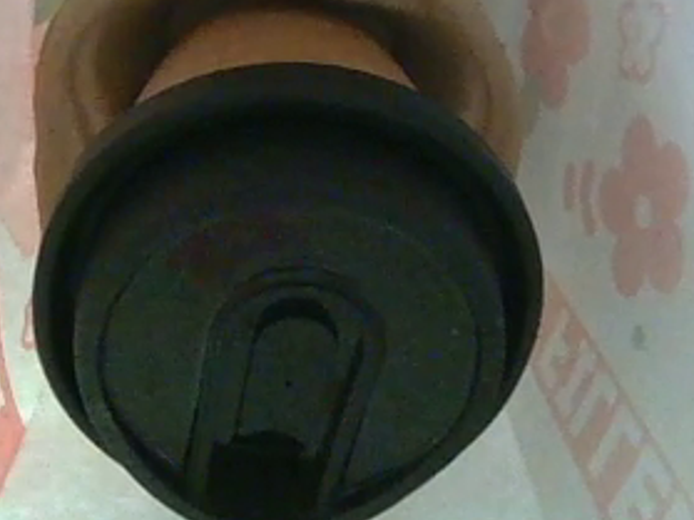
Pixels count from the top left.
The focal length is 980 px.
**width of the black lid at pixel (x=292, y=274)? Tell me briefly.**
Width-wise, the black lid at pixel (x=292, y=274) comes in at 3.2 inches.

